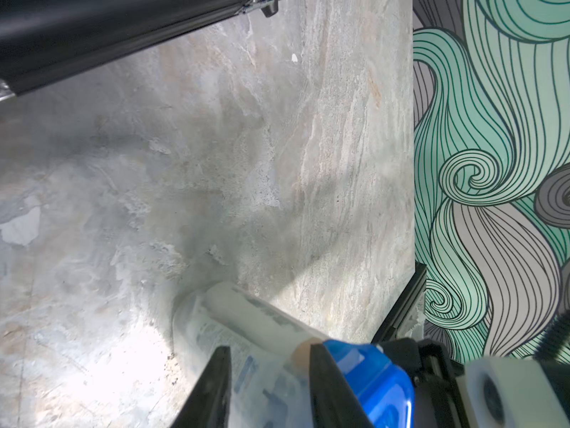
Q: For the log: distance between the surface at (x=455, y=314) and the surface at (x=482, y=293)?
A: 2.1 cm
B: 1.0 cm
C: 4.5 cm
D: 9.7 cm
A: D
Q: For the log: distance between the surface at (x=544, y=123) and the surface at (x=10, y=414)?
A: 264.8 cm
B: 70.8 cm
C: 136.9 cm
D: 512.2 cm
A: B
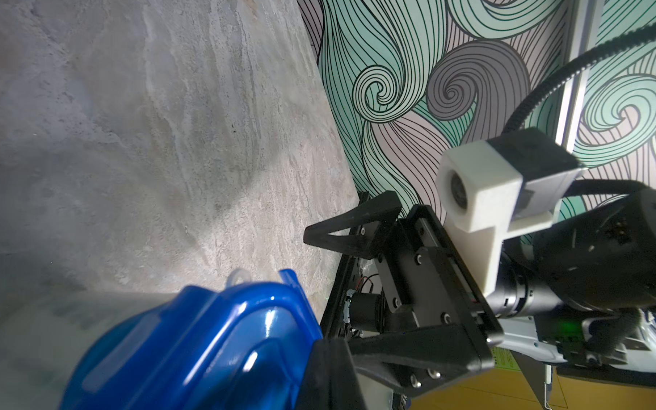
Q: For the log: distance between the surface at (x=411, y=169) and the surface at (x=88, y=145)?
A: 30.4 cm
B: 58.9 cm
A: B
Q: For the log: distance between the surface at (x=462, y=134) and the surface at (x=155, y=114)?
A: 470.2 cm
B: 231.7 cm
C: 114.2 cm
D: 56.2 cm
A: D
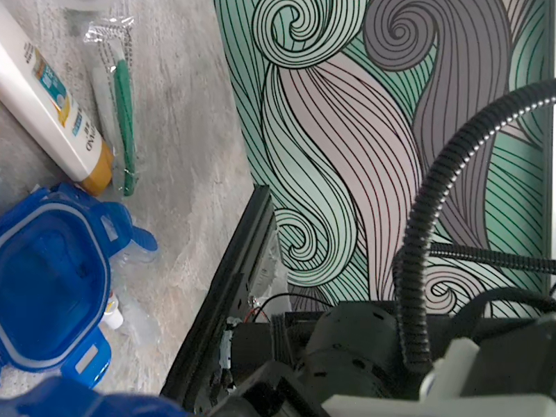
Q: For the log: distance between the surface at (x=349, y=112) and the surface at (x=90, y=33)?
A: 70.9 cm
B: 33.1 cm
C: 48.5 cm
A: C
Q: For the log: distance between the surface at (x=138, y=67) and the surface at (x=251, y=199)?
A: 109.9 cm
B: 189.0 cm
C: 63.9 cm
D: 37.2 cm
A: D
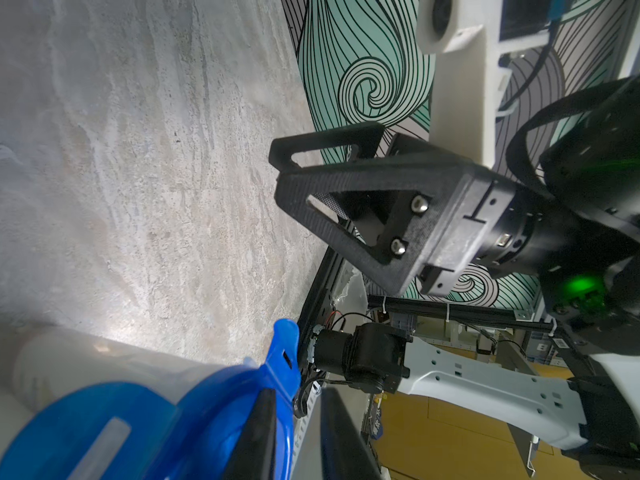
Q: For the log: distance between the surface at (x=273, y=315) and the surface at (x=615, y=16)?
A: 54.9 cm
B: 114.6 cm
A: A
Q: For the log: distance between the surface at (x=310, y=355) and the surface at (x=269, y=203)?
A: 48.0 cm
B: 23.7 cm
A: B
